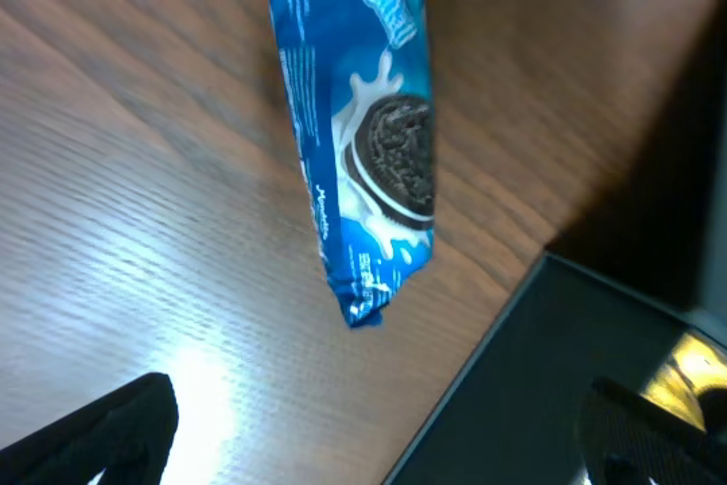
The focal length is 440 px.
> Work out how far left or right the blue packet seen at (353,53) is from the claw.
Close to 0.2in left.
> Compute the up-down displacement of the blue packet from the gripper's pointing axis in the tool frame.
Offset is 2.6in up.
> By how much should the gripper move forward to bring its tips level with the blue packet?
About 3.0in along the axis.
